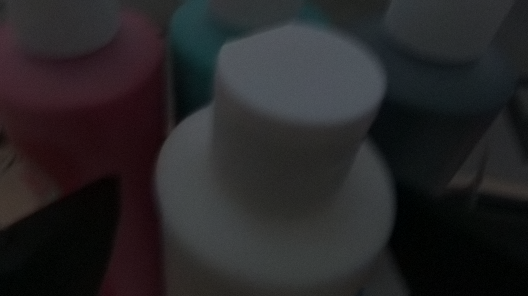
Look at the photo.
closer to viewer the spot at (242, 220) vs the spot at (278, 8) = The spot at (242, 220).
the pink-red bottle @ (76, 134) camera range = 10.2cm.
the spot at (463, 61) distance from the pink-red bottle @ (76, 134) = 10.1cm.
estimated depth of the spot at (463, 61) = 11.3cm.
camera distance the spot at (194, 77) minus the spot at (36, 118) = 2.0cm.
